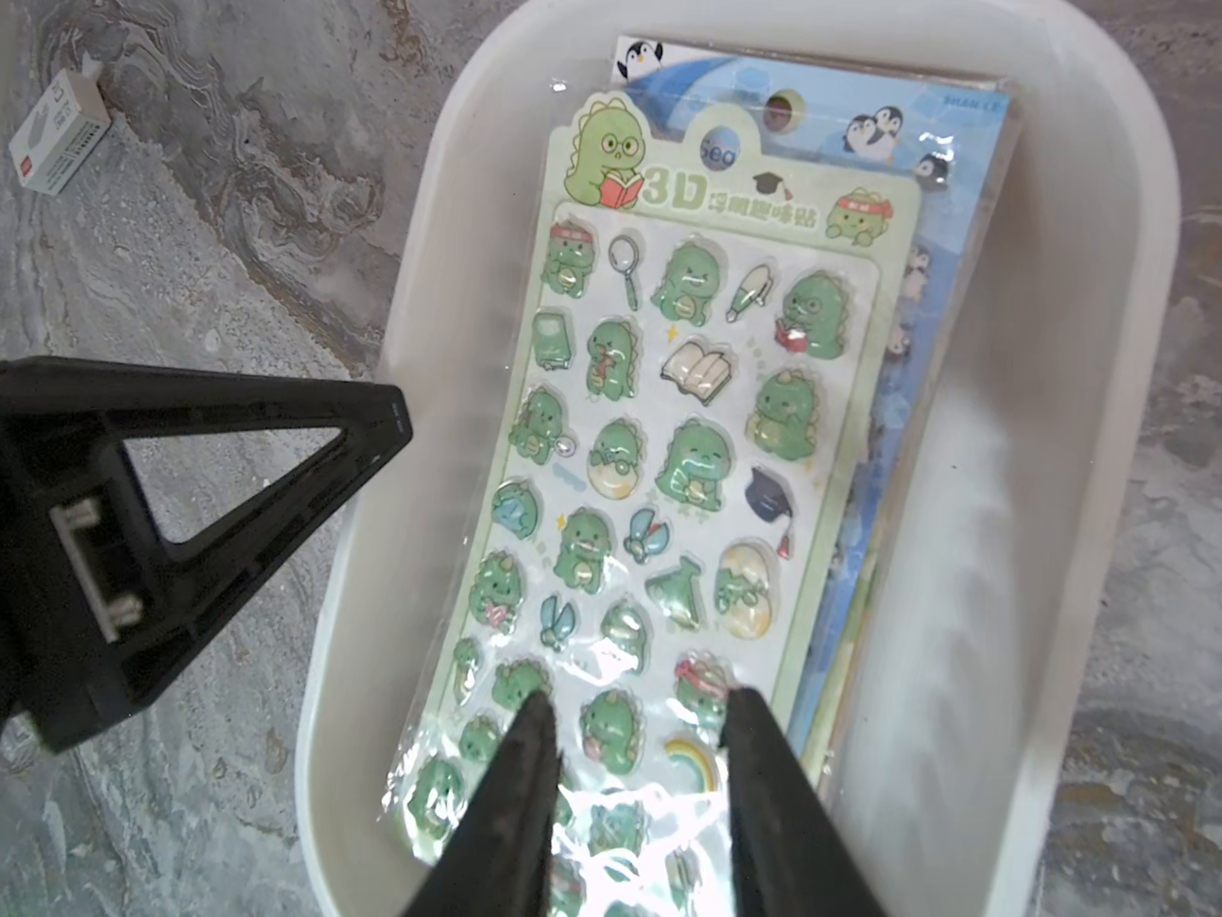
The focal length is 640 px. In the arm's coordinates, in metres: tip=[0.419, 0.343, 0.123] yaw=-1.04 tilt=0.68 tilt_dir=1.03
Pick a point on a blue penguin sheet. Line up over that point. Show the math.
Blue penguin sheet: pixel (938, 131)
Where the gripper would land: (749, 630)
Error right in the picture: about 0.045 m
Error up in the picture: about 0.103 m
Picture right, in the arm's axes = (cos(yaw), sin(yaw)) = (cos(-1.04), sin(-1.04)) = (0.506, -0.862)
Picture up, in the arm's axes = (-sin(yaw), cos(yaw)) = (0.862, 0.506)
Move = error right * picture right + error up * picture up = 0.045 * (0.506, -0.862) + 0.103 * (0.862, 0.506) = (0.112, 0.013) m
Target = tip + move = (0.419, 0.343) + (0.112, 0.013) = (0.531, 0.356) m
Distance to move = sqrt(0.112^2 + 0.013^2) = 0.113 m
Lined up before moving (within 0.02 m)? 0.113 >= 0.02, so no
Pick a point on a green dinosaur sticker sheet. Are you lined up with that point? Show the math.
Green dinosaur sticker sheet: pixel (717, 266)
Where the gripper would land: (749, 630)
Error right in the picture: about -0.006 m
Error up in the picture: about 0.081 m
Picture right, in the arm's axes = (cos(yaw), sin(yaw)) = (cos(-1.04), sin(-1.04)) = (0.506, -0.862)
Picture up, in the arm's axes = (-sin(yaw), cos(yaw)) = (0.862, 0.506)
Move = error right * picture right + error up * picture up = -0.006 * (0.506, -0.862) + 0.081 * (0.862, 0.506) = (0.067, 0.046) m
Target = tip + move = (0.419, 0.343) + (0.067, 0.046) = (0.486, 0.389) m
Distance to move = sqrt(0.067^2 + 0.046^2) = 0.081 m
Lined up (within 0.02 m)? 0.081 >= 0.02, so no
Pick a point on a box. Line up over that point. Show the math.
Box: pixel (69, 120)
Where the gripper would land: (749, 630)
Error right in the picture: about -0.358 m
Error up in the picture: about 0.196 m
Picture right, in the arm's axes = (cos(yaw), sin(yaw)) = (cos(-1.04), sin(-1.04)) = (0.506, -0.862)
Picture up, in the arm's axes = (-sin(yaw), cos(yaw)) = (0.862, 0.506)
Move = error right * picture right + error up * picture up = -0.358 * (0.506, -0.862) + 0.196 * (0.862, 0.506) = (-0.012, 0.408) m
Target = tip + move = (0.419, 0.343) + (-0.012, 0.408) = (0.407, 0.751) m
Distance to move = sqrt((-0.012)^2 + 0.408^2) = 0.408 m
Lined up before moving (within 0.02 m)? 0.408 >= 0.02, so no
